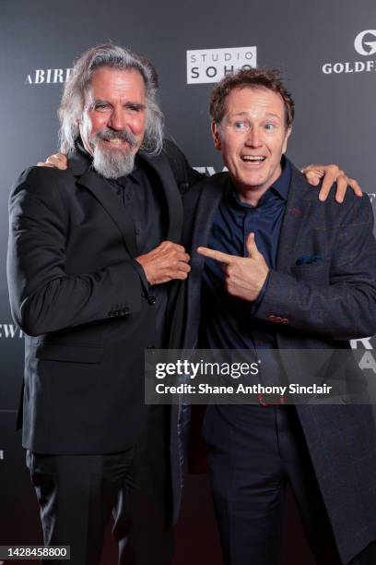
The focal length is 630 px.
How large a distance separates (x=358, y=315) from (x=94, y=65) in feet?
3.59

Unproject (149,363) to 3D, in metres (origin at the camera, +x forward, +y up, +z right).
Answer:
(1.97, -0.25, -0.12)

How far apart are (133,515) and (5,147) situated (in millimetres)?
1771

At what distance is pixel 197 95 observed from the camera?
2740 millimetres

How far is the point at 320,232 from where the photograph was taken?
67.9 inches

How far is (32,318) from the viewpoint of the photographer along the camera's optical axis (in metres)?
1.70

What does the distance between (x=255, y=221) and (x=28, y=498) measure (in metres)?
1.97

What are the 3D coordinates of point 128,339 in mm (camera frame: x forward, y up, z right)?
(1909, -171, -179)

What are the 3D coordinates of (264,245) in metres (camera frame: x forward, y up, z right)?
(1.81, 0.11, 0.22)

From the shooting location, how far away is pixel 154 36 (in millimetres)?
2744

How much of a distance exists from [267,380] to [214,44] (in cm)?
159

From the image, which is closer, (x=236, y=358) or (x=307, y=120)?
(x=236, y=358)

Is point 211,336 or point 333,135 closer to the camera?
point 211,336

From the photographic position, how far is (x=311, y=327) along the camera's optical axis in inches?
65.6

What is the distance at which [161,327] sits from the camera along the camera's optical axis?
201 cm

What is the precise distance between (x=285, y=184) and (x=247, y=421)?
693 mm

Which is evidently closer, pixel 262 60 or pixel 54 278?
pixel 54 278

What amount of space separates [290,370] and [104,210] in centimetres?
71

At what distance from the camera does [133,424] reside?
194cm

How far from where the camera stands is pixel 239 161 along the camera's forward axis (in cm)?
183

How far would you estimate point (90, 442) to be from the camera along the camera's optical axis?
1.87 meters
